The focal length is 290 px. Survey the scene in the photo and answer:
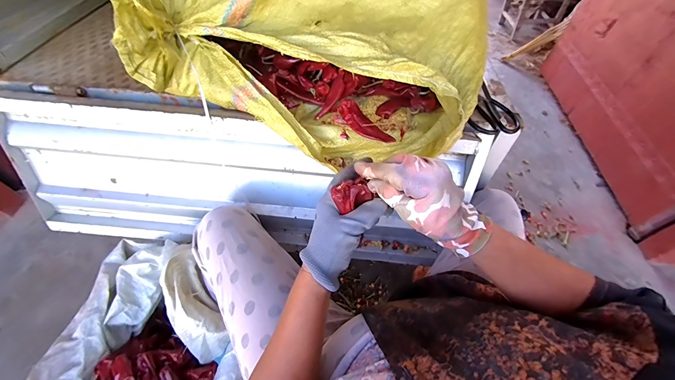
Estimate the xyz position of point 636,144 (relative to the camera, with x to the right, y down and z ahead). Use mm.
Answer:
(1248, -191, 1232)

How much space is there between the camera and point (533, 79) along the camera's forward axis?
2.037m

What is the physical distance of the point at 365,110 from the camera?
1.785 feet

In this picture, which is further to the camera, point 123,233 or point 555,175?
point 555,175

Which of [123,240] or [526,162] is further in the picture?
[526,162]

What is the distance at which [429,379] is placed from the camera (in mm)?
235

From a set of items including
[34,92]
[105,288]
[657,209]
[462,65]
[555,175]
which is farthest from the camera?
[555,175]

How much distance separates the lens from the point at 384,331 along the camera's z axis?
0.334 metres

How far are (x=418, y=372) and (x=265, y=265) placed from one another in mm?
305

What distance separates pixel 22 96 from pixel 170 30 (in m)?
0.323

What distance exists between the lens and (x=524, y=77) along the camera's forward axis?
2027 millimetres

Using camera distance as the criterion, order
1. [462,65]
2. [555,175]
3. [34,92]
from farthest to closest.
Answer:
[555,175] → [34,92] → [462,65]

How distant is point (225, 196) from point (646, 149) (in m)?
1.591

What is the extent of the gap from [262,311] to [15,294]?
1.266m

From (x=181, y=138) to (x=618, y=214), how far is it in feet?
5.572

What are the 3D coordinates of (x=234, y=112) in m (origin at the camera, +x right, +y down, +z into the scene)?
(-0.184, -0.138, 0.524)

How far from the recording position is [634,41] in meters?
1.319

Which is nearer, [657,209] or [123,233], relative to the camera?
[123,233]

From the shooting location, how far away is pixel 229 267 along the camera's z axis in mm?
488

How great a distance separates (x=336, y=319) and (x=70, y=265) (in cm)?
112.1

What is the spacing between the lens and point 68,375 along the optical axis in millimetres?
645

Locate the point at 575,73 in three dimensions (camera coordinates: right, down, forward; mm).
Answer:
(1333, -651, 1650)

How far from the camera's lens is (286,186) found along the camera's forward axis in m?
0.615
